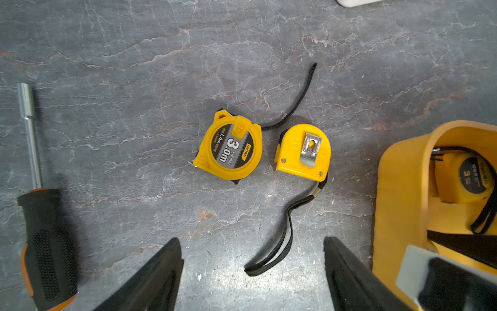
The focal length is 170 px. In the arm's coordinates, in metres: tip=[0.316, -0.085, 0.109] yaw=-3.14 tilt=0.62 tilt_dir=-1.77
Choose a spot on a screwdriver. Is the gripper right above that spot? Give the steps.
Screwdriver: at (49, 267)
Where the gripper would land: (238, 212)
Gap right in the picture ~ -0.157 m
Gap up in the picture ~ -0.032 m
Picture right, in the arm's axes = (cos(yaw), sin(yaw)) = (cos(-3.14), sin(-3.14)) = (-1.000, -0.002)
Picture up, in the arm's axes = (-sin(yaw), cos(yaw)) = (0.002, -1.000)
Move = gap right * picture right + gap up * picture up = -0.157 * (-1.000, -0.002) + (-0.032) * (0.002, -1.000) = (0.157, 0.032) m
New position = tip + move = (0.316, -0.085) + (0.157, 0.032) = (0.473, -0.053) m
Distance to move = sqrt(0.157**2 + 0.032**2) = 0.160 m
Lined up (within 0.02 m)? 0.160 >= 0.02, so no
